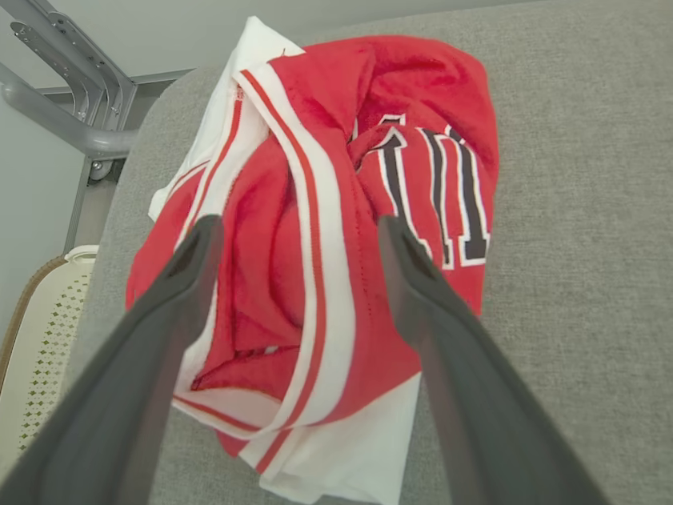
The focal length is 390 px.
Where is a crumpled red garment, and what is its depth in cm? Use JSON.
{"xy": [416, 90], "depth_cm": 18.1}
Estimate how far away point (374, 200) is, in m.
0.132
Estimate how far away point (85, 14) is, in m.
0.589
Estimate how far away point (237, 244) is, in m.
0.139
